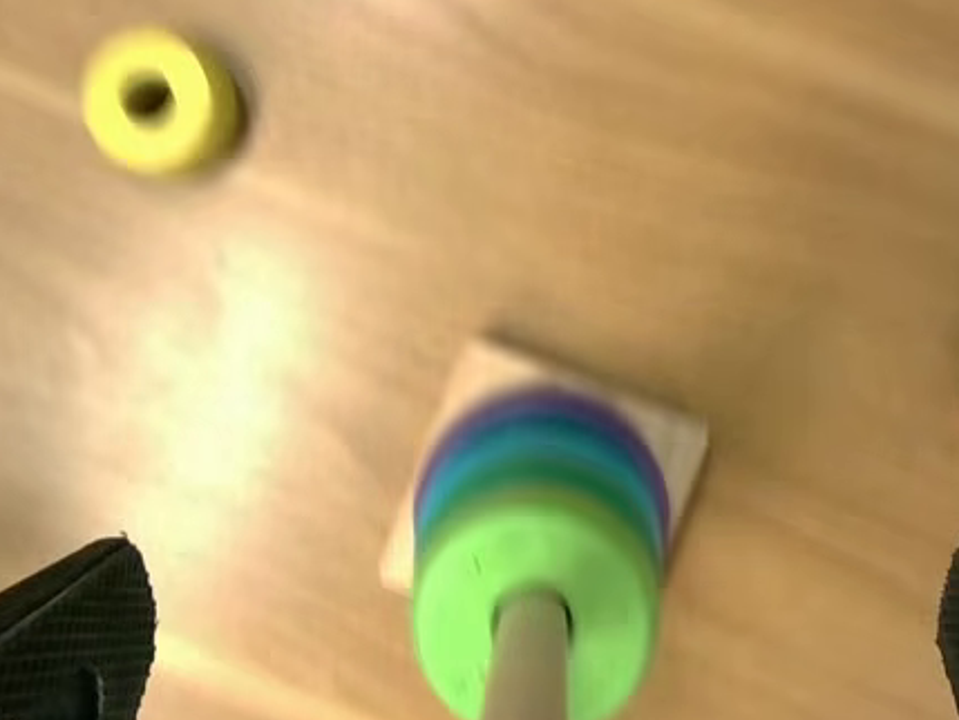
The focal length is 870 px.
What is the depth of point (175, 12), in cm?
30.1
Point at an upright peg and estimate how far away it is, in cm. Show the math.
Location: (524, 705)
Edges: (486, 695), (566, 695)
Apparent size = 566 − 486 = 80 px
True size ≈ 1.4 cm
Depth = focal length × true size / apparent size = 870 × 1.4 / 80 = 15.2 cm
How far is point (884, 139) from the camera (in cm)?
29.5
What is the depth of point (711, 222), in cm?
29.6
